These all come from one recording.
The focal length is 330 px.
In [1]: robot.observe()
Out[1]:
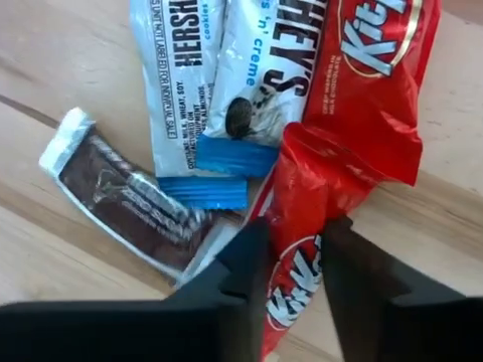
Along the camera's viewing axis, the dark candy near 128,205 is 11.9cm out.
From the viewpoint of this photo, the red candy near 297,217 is 9.0cm away.
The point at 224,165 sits 10.4cm from the camera.
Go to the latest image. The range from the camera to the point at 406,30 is 7.3cm.
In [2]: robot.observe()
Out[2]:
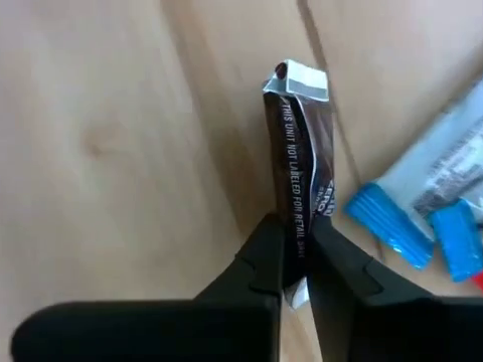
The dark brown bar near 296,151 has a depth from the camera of 9.0cm.
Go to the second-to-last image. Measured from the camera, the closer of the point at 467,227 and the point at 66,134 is the point at 467,227.
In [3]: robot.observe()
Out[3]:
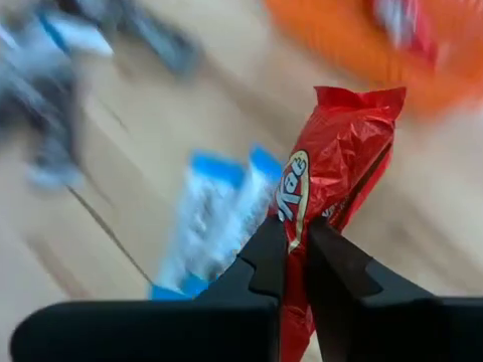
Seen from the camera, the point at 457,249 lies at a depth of 17.9cm.
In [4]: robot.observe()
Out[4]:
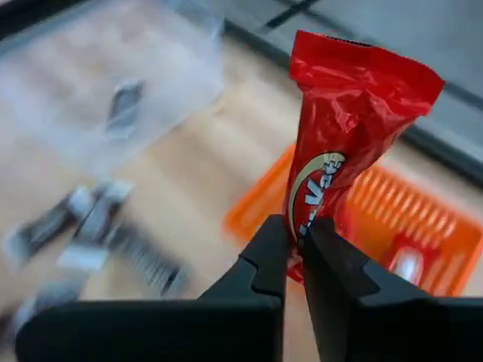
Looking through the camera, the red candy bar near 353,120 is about 8.1cm away.
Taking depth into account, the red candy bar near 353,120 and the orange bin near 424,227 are 20.3cm apart.
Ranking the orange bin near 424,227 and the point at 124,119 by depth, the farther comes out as the point at 124,119.
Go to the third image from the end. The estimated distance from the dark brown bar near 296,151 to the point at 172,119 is 4.3cm.
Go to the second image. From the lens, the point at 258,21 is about 10.7cm away.
